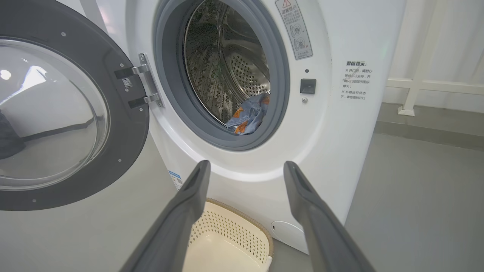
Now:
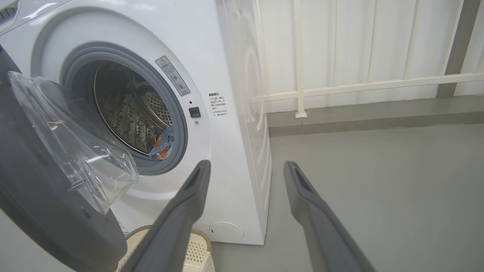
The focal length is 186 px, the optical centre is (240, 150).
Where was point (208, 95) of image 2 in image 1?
[346, 64]
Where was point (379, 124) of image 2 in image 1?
out of view
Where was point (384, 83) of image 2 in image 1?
out of view
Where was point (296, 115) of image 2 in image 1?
[399, 111]
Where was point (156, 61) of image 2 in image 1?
[277, 2]
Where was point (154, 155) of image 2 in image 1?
[231, 127]
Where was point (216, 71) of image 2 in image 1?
[378, 25]
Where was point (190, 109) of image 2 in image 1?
[303, 81]
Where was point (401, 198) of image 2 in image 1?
out of view
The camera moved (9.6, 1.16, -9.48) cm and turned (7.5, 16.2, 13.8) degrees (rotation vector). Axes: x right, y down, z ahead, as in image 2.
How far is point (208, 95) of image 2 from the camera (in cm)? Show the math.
Same point in image 1: (346, 64)
Lens distortion: small
Without the rotation = (346, 64) rotated by (-7.5, -16.2, -13.8) degrees = (265, 85)
Disparity in x = 265 - 208 = 57 px
Pixels from centre = 265 - 240 = 25 px
Depth = (focal length * move right - pixels from centre * move ahead) / disparity = (186 * 9.6 - 25 * (-9.48)) / 57 = (1785.6 - (-237)) / 57 = 2022.6 / 57 = 35.5 cm
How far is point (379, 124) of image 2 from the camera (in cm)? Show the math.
Same point in image 1: out of view, so can't triangulate
Estimated depth ≈ 105.9 cm
